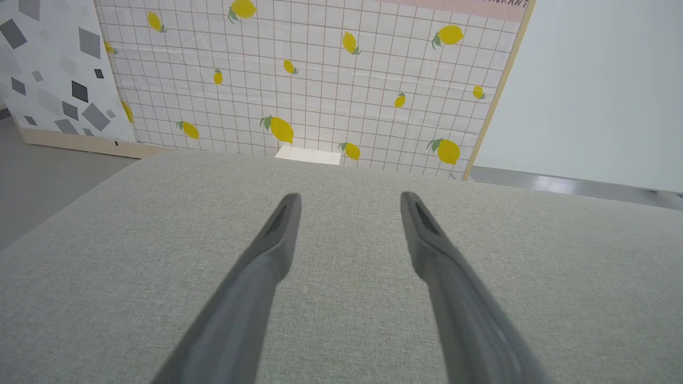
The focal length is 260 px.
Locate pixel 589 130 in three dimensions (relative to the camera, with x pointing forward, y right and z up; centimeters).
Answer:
(101.8, 102.0, 21.1)

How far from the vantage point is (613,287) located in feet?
0.805

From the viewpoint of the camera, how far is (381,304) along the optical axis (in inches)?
8.39

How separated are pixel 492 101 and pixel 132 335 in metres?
0.962

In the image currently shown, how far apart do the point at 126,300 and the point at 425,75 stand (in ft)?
2.766

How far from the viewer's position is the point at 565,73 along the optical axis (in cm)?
91.8

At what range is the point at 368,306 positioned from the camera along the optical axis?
8.29 inches

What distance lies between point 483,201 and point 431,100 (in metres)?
0.548

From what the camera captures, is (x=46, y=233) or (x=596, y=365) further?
(x=46, y=233)

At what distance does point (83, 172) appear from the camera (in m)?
0.944

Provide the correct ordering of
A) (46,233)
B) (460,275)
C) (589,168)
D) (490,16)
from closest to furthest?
(460,275), (46,233), (490,16), (589,168)

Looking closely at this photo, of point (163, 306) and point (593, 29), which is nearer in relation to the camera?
point (163, 306)

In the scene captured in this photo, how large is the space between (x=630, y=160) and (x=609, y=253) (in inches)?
48.89

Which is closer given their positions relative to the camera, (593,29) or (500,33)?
(500,33)

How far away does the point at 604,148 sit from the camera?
1.052 meters

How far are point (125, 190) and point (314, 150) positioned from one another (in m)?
0.658

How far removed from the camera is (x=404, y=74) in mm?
794

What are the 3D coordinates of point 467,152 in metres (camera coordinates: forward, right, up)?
(0.906, 0.446, 0.105)

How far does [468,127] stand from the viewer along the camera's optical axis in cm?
86.1

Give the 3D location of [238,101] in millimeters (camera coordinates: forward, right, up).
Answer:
(879, -340, 273)

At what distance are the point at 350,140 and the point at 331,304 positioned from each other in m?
0.756

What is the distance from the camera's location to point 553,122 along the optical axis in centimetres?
101.6

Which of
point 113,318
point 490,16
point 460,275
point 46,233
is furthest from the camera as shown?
point 490,16
